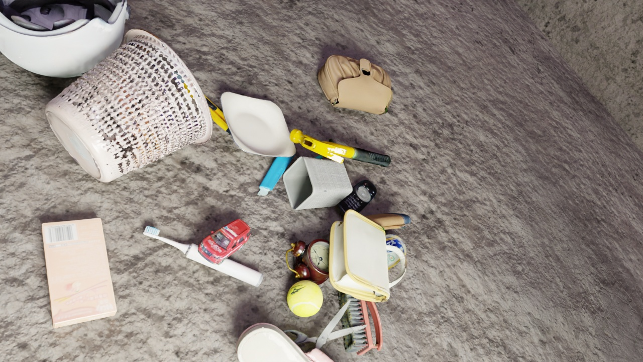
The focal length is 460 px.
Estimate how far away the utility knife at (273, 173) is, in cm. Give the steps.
Opposite edges: (284, 156), (261, 196)
Physical size across the line of sight ~ 9.8 cm
Size in pixels = sqrt((284 - 261)**2 + (196 - 156)**2) = 46 px
Depth = focal length * physical size / size in pixels = 460 * 9.8 / 46 = 98.0 cm
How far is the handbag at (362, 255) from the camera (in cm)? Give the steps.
Opposite edges: (358, 212), (358, 299)
Physical size across the line of sight ~ 17.0 cm
Size in pixels = 299 - 212 = 87 px
Depth = focal length * physical size / size in pixels = 460 * 17.0 / 87 = 89.9 cm
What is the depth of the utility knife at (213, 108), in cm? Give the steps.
Opposite edges: (179, 75), (229, 134)
Physical size across the line of sight ~ 16.6 cm
Size in pixels = sqrt((229 - 179)**2 + (134 - 75)**2) = 77 px
Depth = focal length * physical size / size in pixels = 460 * 16.6 / 77 = 99.2 cm
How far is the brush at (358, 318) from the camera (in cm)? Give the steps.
Opposite edges: (350, 295), (357, 354)
Physical size across the line of sight ~ 11.5 cm
Size in pixels = sqrt((357 - 350)**2 + (354 - 295)**2) = 59 px
Depth = focal length * physical size / size in pixels = 460 * 11.5 / 59 = 89.7 cm
